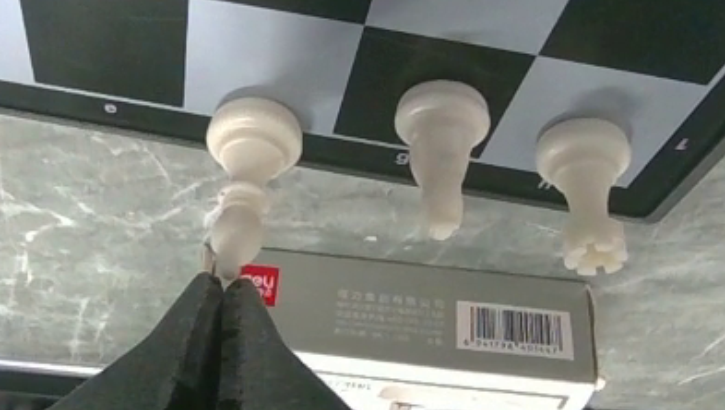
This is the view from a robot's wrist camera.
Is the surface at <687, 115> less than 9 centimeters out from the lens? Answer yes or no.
no
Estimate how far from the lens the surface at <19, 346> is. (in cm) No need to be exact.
32 centimeters
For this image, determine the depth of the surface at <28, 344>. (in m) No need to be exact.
0.32 meters
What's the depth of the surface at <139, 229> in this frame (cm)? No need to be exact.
24 centimeters
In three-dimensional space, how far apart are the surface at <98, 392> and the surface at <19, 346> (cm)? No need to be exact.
27 centimeters
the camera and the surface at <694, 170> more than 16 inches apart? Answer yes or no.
no
